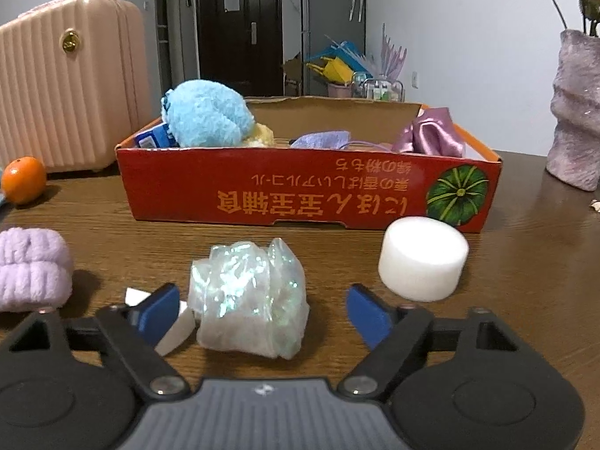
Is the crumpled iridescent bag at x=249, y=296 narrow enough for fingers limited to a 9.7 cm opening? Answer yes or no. Yes.
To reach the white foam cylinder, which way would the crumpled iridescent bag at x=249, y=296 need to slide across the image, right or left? Right.
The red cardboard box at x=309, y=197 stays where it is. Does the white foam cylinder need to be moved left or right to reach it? Left.
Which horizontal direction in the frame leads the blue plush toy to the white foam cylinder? Right.
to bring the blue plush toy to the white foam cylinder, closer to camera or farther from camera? Closer.
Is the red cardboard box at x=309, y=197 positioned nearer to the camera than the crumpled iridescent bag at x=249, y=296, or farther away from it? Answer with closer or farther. Farther.
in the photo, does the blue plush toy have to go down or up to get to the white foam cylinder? Down.
